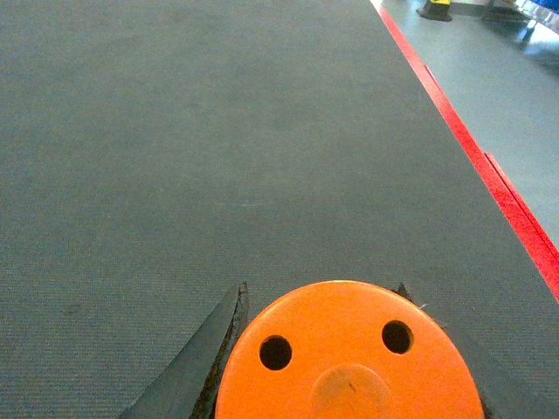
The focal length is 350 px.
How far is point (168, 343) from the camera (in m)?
0.242
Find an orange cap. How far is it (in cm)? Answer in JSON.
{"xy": [349, 358], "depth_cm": 6.4}
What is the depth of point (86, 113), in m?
0.427
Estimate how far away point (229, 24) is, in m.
0.689
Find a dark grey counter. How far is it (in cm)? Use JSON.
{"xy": [218, 156], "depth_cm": 39.1}
